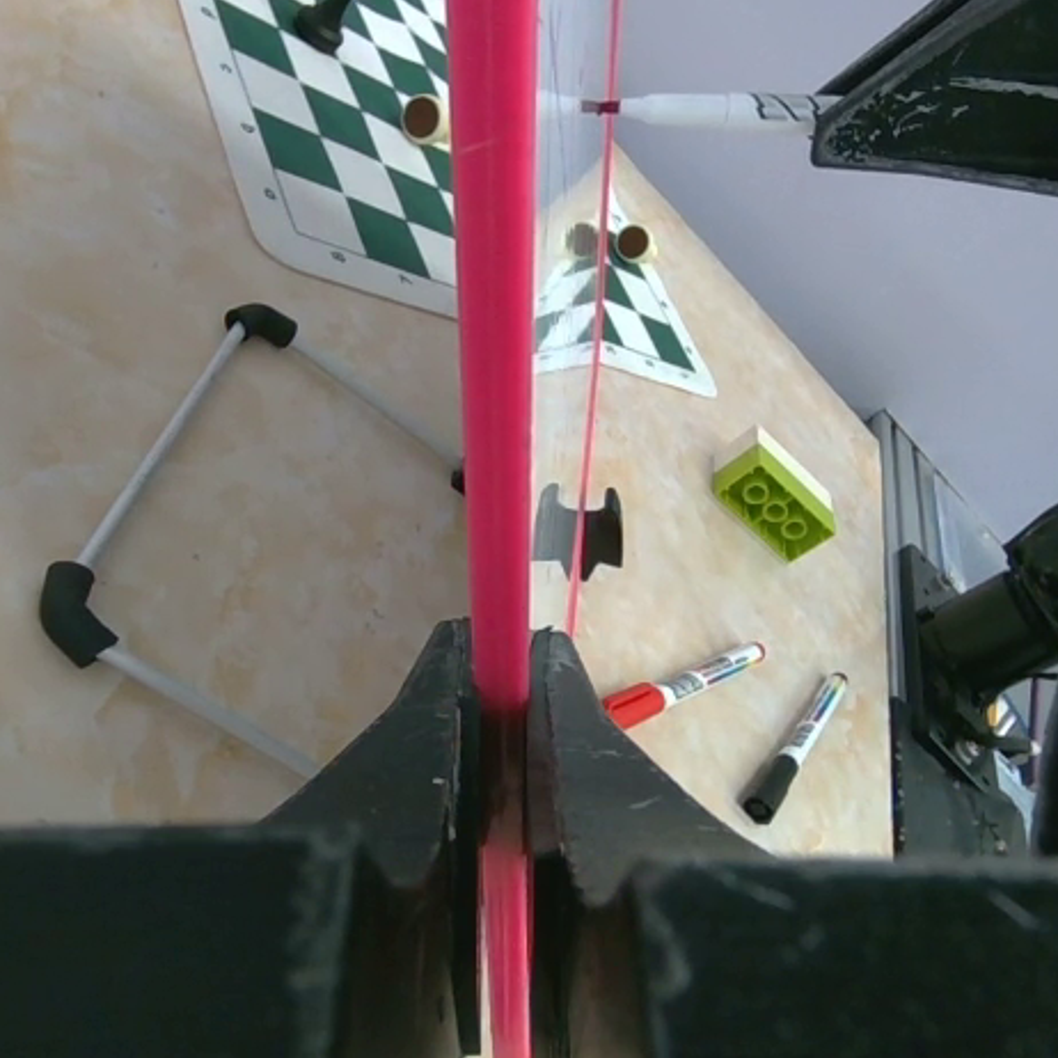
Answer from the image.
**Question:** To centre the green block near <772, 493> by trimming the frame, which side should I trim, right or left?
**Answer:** Left

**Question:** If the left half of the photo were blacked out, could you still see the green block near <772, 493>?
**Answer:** Yes

